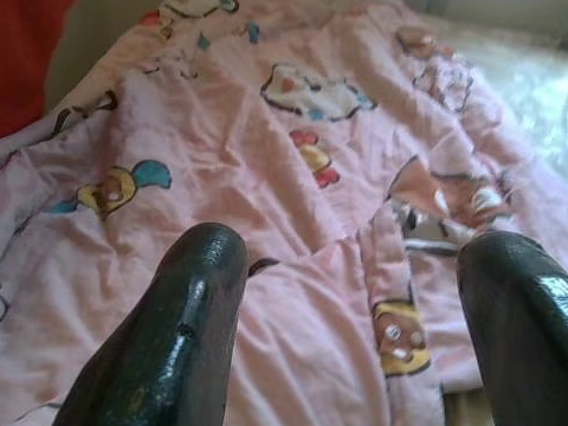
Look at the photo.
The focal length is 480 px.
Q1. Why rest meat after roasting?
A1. Resting lets the juices settle back into the meat so it stays moist when sliced.

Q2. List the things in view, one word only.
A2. Cloth

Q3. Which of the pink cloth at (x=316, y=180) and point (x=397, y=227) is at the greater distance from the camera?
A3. the pink cloth at (x=316, y=180)

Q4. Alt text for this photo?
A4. Two dark gripper fingers reach over a wrinkled pink cloth printed with colorful cartoon figures.

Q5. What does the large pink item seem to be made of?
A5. Soft fabric

